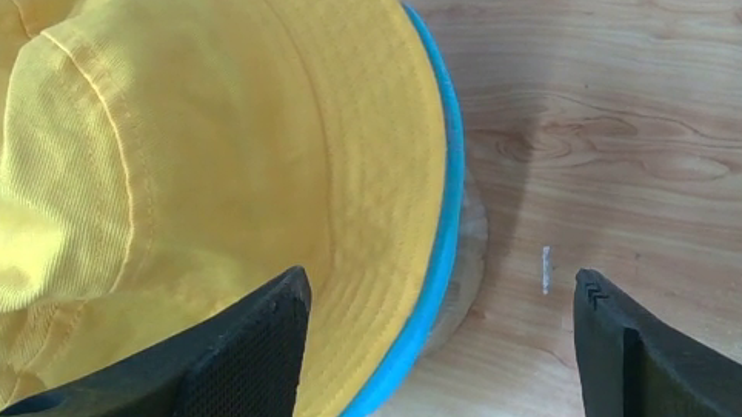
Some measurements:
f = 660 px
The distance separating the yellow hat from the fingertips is 9.8 centimetres.
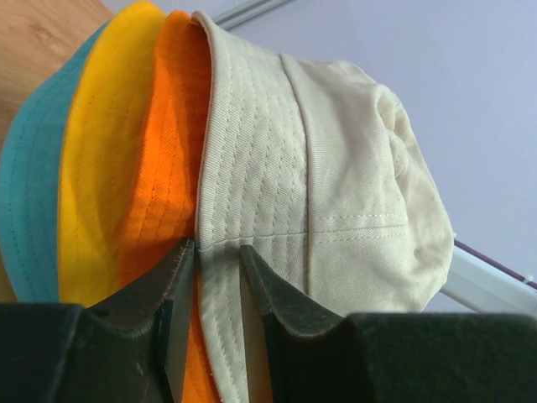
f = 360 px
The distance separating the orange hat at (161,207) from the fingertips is 3.0 centimetres.
